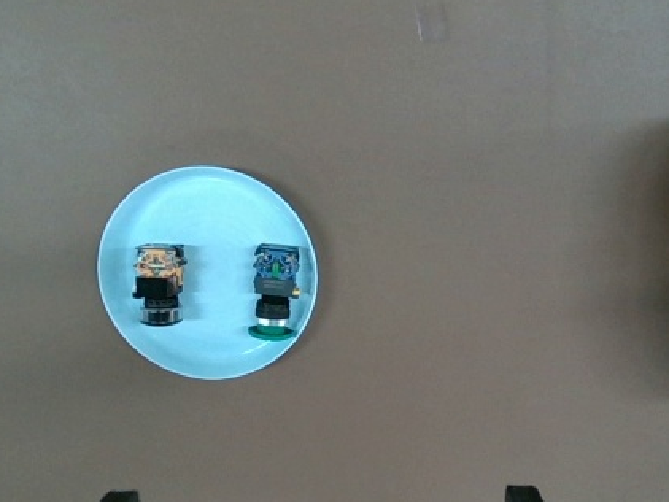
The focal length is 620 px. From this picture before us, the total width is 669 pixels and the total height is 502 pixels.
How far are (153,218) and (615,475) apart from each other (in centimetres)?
48.4

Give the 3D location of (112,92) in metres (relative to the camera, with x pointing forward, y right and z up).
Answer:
(0.515, -0.181, 0.129)

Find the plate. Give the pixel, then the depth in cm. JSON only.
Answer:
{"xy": [208, 204], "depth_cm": 52.7}

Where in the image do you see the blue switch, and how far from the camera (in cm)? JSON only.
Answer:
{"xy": [274, 288], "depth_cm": 51.1}

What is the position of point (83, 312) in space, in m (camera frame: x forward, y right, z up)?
(0.552, -0.221, -0.054)

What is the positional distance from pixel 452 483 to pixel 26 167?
0.471 metres

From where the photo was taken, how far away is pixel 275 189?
0.525 metres

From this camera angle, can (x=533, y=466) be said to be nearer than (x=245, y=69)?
No

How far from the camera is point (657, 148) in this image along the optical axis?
506mm

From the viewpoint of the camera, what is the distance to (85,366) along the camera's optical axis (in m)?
0.561

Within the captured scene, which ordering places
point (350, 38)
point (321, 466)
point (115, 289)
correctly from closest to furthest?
point (350, 38)
point (115, 289)
point (321, 466)

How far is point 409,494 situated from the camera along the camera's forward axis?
573mm

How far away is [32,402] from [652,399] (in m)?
0.568

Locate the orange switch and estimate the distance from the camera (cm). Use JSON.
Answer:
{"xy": [156, 281], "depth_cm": 51.0}

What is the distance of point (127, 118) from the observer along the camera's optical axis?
519 mm

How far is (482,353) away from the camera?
544 mm

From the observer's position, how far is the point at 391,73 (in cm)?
50.4

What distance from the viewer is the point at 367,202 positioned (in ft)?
1.718

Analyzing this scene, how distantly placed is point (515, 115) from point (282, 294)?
0.244 meters
